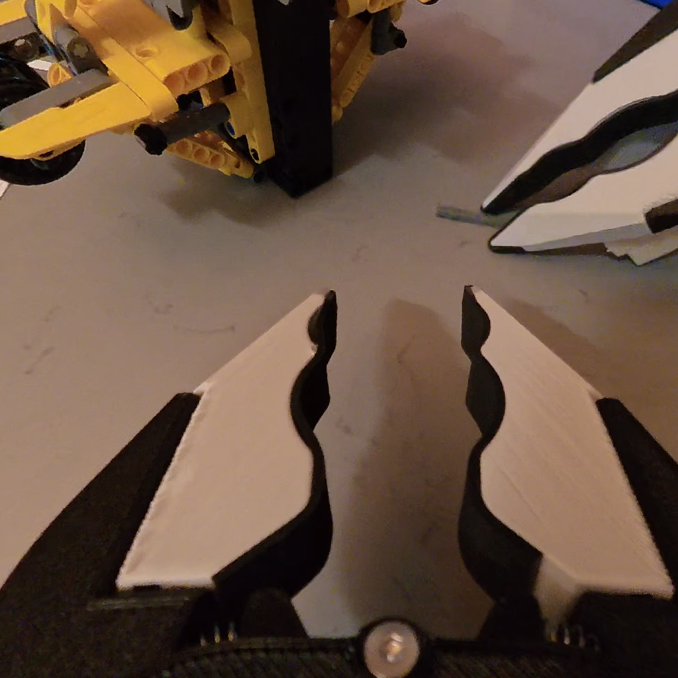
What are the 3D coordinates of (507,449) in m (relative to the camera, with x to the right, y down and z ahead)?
(0.030, 0.019, 0.079)

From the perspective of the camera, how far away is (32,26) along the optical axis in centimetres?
15.9

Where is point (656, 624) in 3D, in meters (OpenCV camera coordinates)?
(0.039, 0.035, 0.053)

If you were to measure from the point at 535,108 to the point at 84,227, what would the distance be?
9.16 inches

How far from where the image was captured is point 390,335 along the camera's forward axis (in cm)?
19.0

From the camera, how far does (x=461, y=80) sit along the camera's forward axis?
0.868 ft

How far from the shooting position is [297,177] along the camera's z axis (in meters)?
0.21

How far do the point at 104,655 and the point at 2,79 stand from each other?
0.494ft

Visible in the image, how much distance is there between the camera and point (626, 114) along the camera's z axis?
0.563 feet

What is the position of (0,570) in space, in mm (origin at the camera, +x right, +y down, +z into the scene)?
(-97, 68, 154)

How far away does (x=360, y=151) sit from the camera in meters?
0.24

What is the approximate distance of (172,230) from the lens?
213 millimetres

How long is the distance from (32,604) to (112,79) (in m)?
0.14

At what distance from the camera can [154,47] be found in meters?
0.15

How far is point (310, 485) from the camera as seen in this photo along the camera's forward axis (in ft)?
0.25
